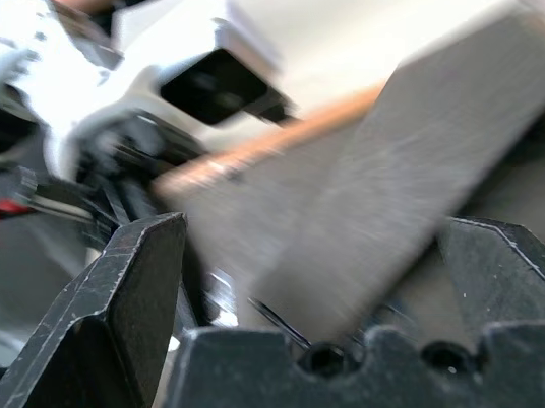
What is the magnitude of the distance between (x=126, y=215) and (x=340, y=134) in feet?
0.276

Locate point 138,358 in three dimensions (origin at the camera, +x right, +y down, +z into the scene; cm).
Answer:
(-2.3, 2.7, 6.9)

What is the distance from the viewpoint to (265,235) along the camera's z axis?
0.460 ft

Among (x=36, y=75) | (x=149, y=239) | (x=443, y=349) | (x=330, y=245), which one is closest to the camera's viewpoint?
(x=443, y=349)

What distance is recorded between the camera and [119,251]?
7.4 cm

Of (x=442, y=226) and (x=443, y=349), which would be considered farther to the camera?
(x=442, y=226)

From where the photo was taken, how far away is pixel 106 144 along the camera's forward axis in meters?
0.160

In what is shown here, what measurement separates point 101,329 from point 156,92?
11.2 cm

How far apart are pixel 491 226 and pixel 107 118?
142 millimetres

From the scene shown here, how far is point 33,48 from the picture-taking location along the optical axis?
200 mm

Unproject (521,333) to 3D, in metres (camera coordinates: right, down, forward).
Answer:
(0.032, 0.017, 0.050)

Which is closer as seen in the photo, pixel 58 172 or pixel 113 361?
pixel 113 361

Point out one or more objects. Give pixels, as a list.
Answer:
- grey stand [400,207]

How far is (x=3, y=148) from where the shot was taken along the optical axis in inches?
10.17

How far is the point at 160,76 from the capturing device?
5.86 inches

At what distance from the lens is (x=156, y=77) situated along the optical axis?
5.86 inches

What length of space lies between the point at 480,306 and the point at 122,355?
0.235 ft

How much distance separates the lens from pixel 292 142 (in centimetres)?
15.3
